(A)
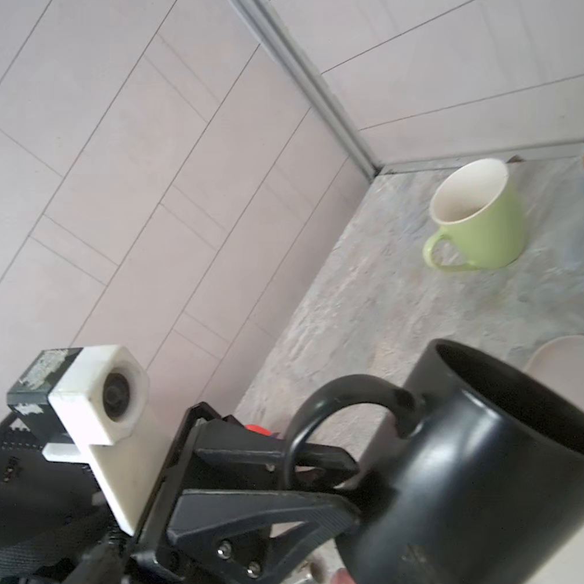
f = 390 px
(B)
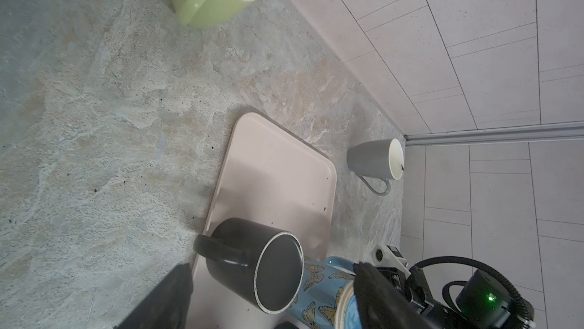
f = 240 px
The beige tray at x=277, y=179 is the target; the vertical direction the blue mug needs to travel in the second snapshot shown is up.
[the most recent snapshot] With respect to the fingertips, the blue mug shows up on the right side of the frame.
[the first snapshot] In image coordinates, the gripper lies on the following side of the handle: left.
